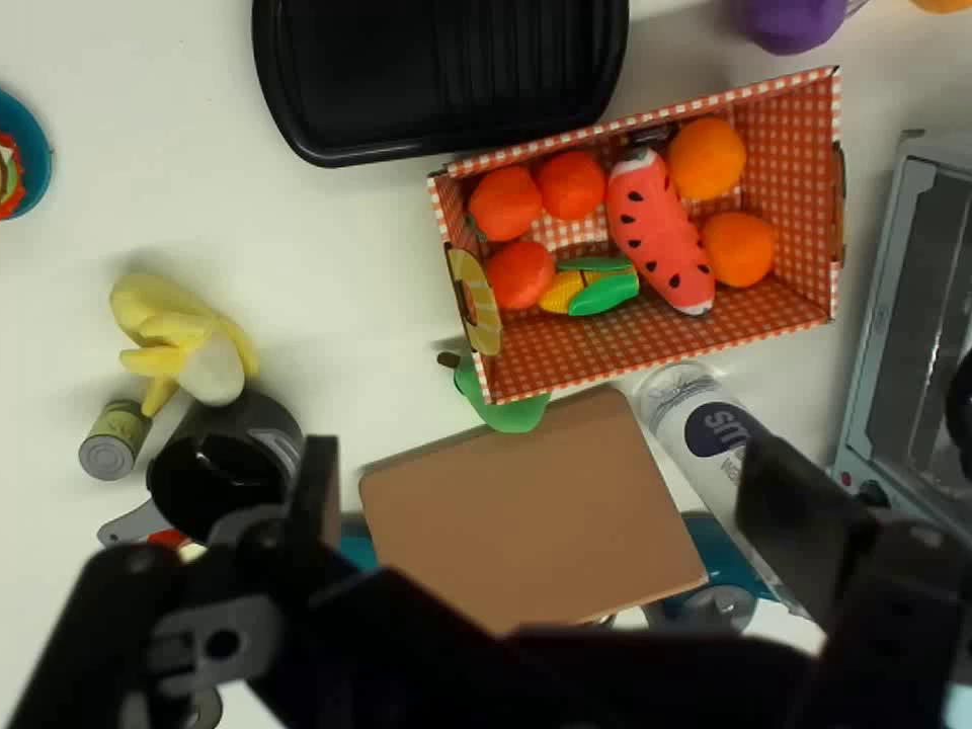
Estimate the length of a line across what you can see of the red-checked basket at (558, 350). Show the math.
True span ≈ 26.4 cm
Opposite edges: (454, 287), (842, 190)
Span in the image = √((842 - 454)² + (287 - 190)²) = 400 px
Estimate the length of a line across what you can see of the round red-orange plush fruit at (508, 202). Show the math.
True span ≈ 5.0 cm
Opposite edges: (474, 219), (537, 188)
Span in the image = √((537 - 474)² + (219 - 188)²) = 70 px
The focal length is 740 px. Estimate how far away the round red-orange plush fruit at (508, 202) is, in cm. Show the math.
Distance = focal length × true span / span in the image = 740 × 5.0 / 70 = 52.9 cm
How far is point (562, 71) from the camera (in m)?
0.54
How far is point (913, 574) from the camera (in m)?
0.10
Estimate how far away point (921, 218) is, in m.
0.55
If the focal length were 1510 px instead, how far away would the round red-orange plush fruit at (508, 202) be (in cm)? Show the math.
Distance = focal length × true span / span in the image = 1510 × 5.0 / 70 = 107.9 cm
